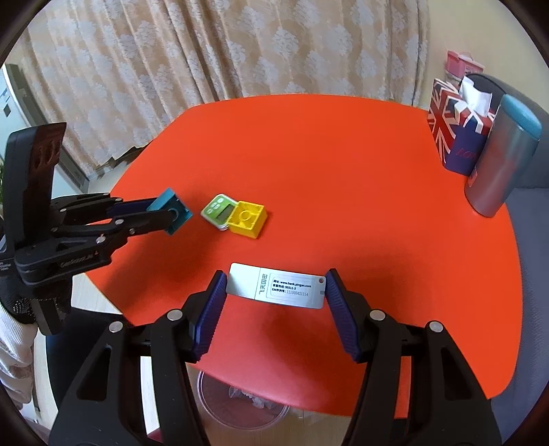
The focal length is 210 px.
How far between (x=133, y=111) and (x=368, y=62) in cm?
147.6

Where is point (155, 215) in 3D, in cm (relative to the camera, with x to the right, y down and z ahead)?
(-10.0, -0.7, 15.7)

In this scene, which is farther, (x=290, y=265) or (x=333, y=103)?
(x=333, y=103)

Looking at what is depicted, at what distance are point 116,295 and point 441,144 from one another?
1.805 feet

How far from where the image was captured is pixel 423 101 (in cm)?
87.8

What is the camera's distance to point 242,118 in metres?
0.415

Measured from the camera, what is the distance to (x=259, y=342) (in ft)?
0.578

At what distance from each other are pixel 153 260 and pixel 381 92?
4.241ft

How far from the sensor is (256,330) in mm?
183

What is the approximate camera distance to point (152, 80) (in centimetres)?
86.6

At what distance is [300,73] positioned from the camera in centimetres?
93.7

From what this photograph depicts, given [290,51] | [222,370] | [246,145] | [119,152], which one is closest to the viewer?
[222,370]

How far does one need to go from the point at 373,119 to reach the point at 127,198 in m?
0.499

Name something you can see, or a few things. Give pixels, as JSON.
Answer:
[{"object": "teal lid", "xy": [521, 116]}, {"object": "clear bin", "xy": [240, 401]}, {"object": "Union Jack tissue box", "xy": [453, 137]}]

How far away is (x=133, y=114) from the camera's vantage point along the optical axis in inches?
42.06

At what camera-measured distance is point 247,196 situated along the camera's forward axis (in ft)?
0.916

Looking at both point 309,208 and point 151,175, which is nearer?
point 309,208

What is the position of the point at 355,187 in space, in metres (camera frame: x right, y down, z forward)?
(0.102, -0.047, 0.256)
